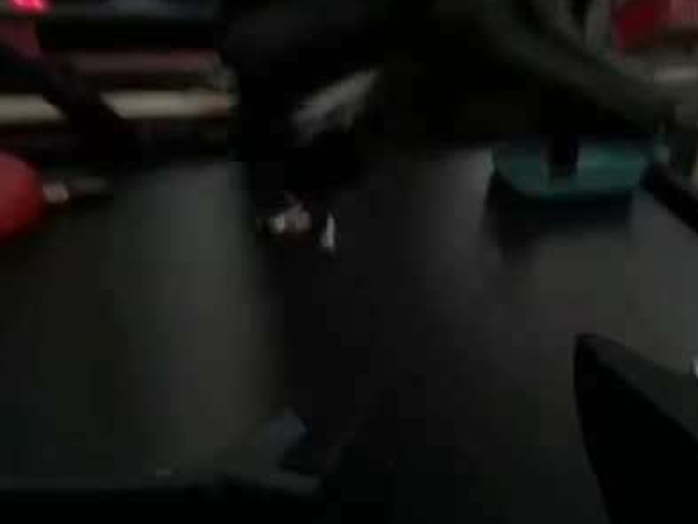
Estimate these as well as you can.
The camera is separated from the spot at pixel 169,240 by 18.0 in.
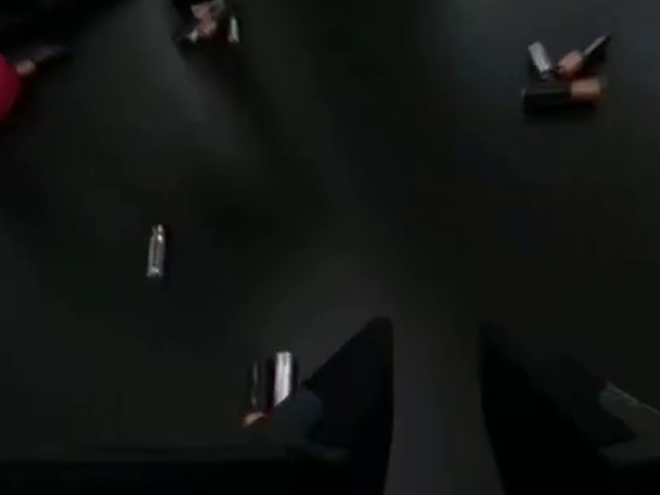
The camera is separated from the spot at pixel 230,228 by 14.8 in.
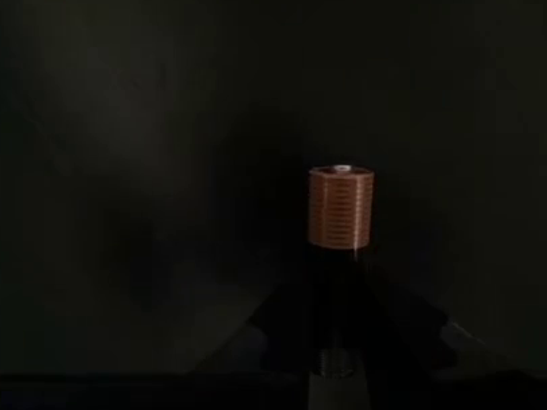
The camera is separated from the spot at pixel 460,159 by 5.3 in.
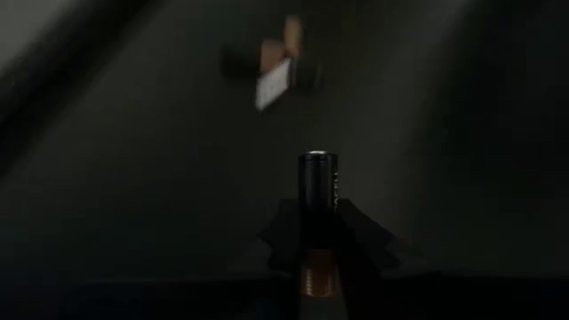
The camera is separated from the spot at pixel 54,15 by 9.4 in.
